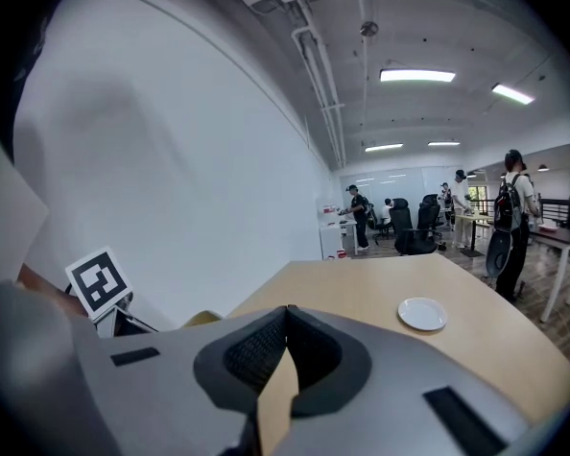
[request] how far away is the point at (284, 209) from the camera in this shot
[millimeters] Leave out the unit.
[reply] 1072
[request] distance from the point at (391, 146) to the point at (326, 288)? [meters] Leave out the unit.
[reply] 4.758
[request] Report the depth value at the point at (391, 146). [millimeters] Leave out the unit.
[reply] 3310
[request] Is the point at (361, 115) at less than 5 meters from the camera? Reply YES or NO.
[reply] YES
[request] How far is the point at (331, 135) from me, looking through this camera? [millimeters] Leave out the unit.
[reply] 2644
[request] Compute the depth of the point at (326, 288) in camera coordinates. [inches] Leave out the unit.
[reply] 23.0
